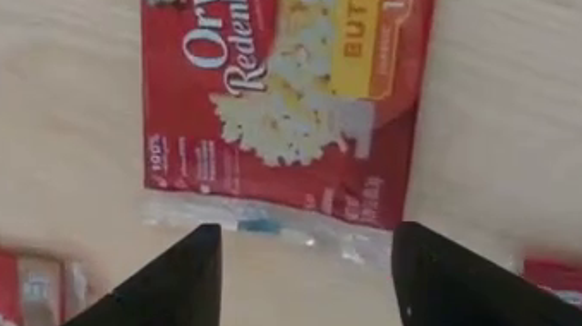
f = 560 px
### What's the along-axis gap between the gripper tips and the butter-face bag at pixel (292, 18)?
9.4 centimeters

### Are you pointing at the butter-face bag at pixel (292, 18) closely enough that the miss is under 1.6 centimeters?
no

